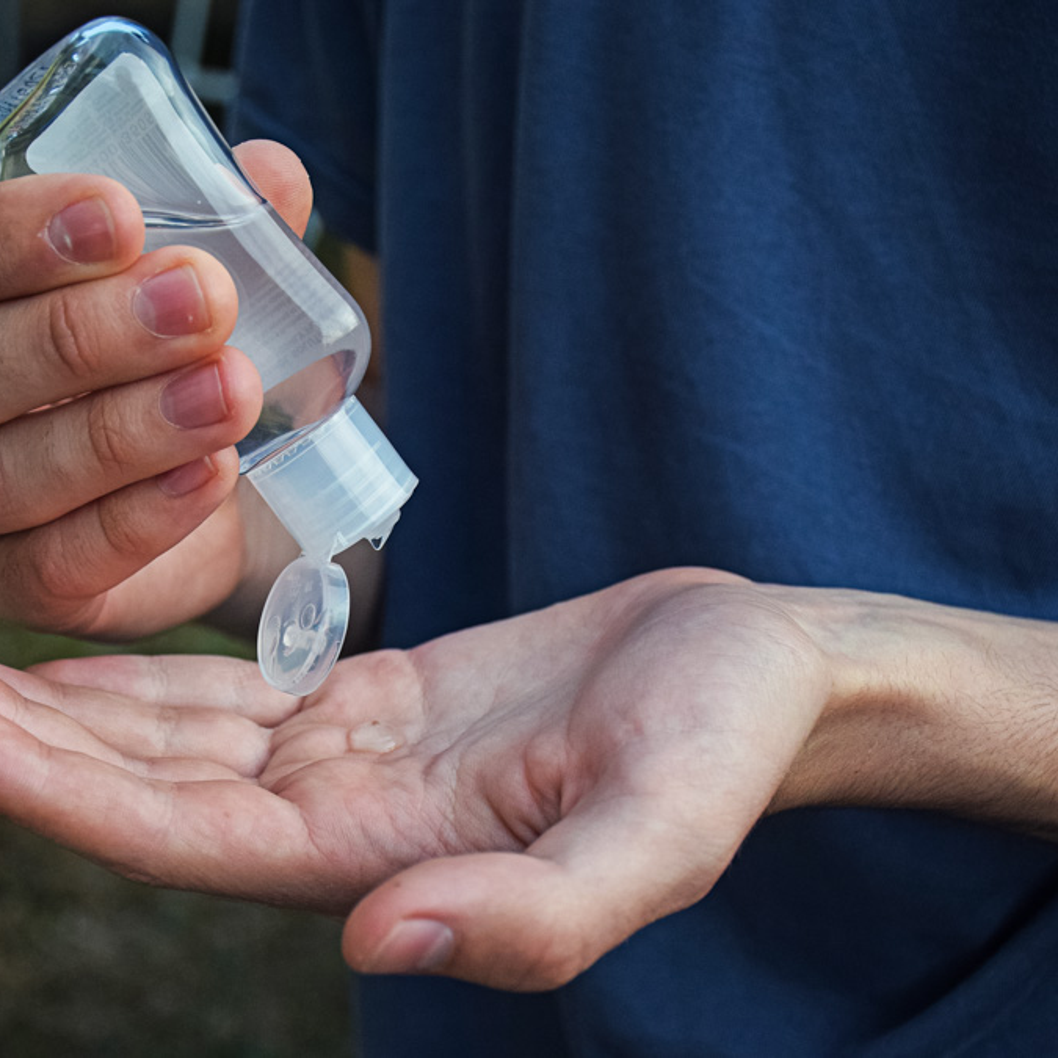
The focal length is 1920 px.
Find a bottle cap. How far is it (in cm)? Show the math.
Location: (325, 522)
Opposite edges: (287, 692), (358, 402)
Size in the image = √((358 − 287)² + (692 − 402)²) = 299 px
Physical size ≈ 5.2 cm
Distance = focal length × physical size / size in the image = 1920 × 5.2 / 299 = 33.4 cm
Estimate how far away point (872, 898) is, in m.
0.360
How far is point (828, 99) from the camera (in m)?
0.360
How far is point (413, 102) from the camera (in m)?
0.417
